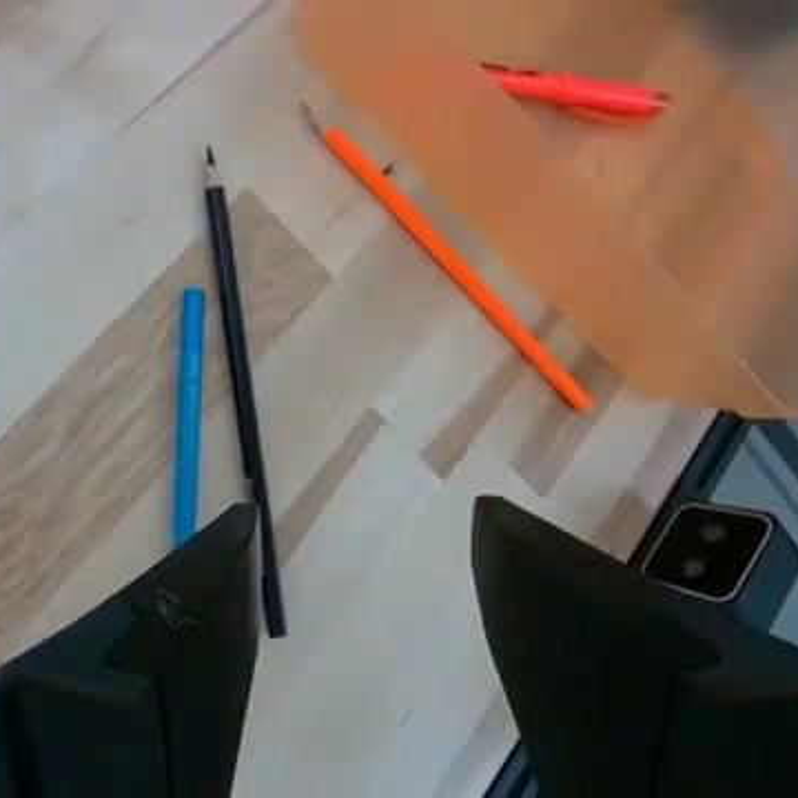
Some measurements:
(1) If the picture were flipped upside down, would the red-orange pen near (581, 89) be above the black pencil near (242, 400)?
Solution: no
(2) Numbering the items starting from the image's right edge, which gets number 1, the orange pencil near (448, 260) or the red-orange pen near (581, 89)?
Solution: the red-orange pen
(3) If sunlight bounced off a mirror at the orange pencil near (448, 260) and landed on the black pencil near (242, 400), which way in the frame would the reflected light travel, left or right?
Solution: left
(4) Annotating this image, I draw a line starting at the gripper and ending at the red-orange pen near (581, 89). Does it head right or left?
Solution: right
